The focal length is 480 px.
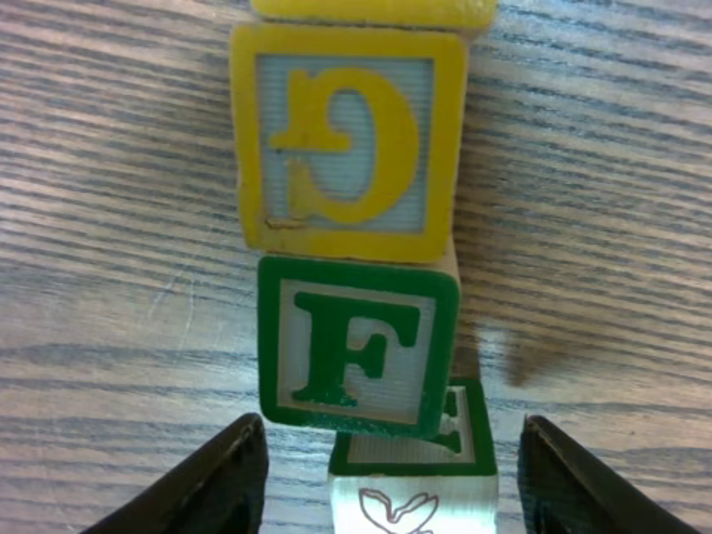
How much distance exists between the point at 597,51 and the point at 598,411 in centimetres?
7.7

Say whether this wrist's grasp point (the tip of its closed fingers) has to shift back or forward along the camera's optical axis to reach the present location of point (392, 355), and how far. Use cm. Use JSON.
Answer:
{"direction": "back", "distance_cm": 2.2}

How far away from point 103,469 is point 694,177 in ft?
0.51

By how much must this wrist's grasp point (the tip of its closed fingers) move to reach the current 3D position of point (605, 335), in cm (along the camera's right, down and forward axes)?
(4.7, -2.0, 0.5)

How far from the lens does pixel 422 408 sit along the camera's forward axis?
75 millimetres

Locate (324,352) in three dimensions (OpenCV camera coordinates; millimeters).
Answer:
(-5, 13, 74)

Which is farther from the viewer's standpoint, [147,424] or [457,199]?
[147,424]

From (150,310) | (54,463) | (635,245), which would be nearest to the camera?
(635,245)

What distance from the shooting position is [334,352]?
7.4 centimetres

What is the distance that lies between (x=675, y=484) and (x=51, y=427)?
157 mm

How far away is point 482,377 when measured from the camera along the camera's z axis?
0.351ft

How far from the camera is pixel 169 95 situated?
9.4cm

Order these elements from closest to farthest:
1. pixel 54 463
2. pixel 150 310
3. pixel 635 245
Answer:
pixel 635 245 → pixel 150 310 → pixel 54 463

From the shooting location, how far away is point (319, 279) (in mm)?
70

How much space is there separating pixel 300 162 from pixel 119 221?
2.32 inches

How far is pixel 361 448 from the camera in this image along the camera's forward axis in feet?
0.29

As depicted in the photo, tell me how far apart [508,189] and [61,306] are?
0.337ft

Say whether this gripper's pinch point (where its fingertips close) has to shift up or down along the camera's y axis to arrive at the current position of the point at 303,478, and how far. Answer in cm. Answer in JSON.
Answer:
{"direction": "down", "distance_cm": 2.0}

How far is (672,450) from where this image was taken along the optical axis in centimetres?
10.7

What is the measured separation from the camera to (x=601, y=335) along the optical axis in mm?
100

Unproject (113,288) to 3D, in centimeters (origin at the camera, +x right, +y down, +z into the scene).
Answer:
(-5.4, 0.5, 11.1)

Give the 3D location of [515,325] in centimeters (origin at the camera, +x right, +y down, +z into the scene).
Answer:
(3.4, 1.3, 10.1)

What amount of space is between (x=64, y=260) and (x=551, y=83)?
10.8cm

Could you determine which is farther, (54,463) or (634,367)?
(54,463)

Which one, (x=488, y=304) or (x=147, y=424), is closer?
(x=488, y=304)

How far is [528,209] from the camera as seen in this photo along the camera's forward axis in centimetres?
9.2

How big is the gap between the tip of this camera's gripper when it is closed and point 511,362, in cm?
3.2
